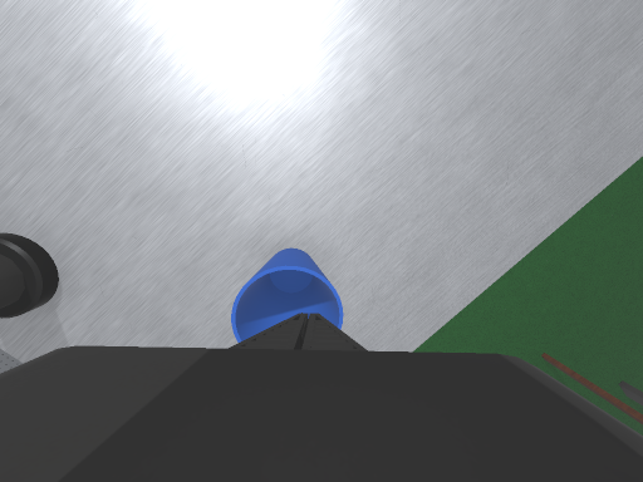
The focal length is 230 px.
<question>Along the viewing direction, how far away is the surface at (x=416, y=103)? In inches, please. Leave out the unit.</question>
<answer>10.5</answer>
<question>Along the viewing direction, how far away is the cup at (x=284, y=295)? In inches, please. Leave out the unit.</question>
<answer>11.0</answer>
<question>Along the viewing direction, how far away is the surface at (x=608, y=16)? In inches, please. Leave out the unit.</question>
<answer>10.6</answer>
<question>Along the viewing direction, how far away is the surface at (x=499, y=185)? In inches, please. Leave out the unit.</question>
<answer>11.6</answer>
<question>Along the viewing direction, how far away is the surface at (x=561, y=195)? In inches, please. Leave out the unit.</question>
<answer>12.1</answer>
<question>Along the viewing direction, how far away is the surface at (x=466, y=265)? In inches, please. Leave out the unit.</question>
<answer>12.3</answer>
